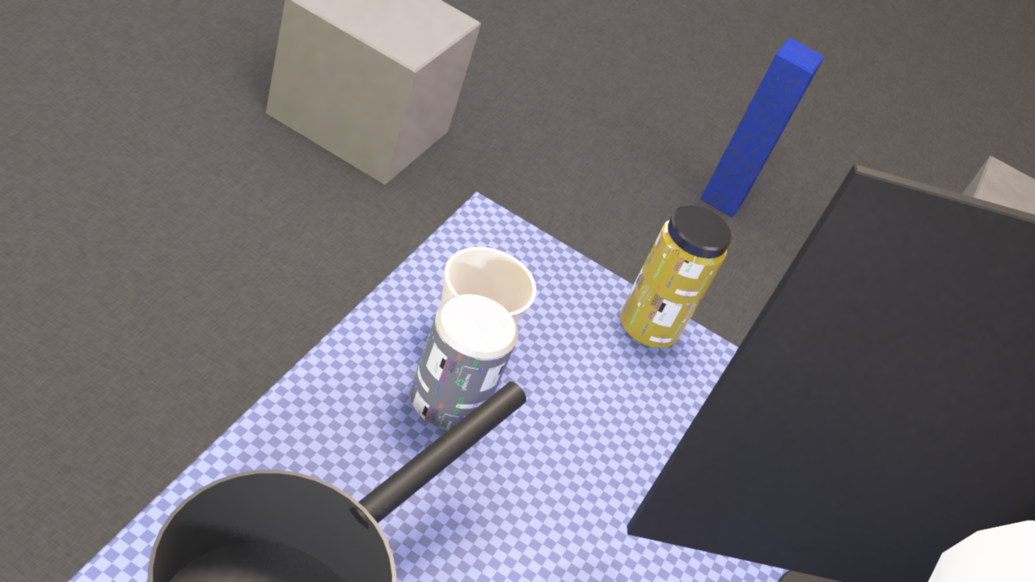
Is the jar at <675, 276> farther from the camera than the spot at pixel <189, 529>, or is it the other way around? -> the jar at <675, 276>
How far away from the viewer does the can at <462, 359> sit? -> 99.7 cm
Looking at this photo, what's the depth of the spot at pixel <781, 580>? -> 104.5 cm
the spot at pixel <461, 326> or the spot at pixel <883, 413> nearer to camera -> the spot at pixel <883, 413>
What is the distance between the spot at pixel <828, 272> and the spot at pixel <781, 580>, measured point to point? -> 44.7 cm
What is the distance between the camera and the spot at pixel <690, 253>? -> 112.4 cm
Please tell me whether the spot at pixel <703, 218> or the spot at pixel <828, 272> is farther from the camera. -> the spot at pixel <703, 218>
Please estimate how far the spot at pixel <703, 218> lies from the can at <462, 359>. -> 30.2 cm
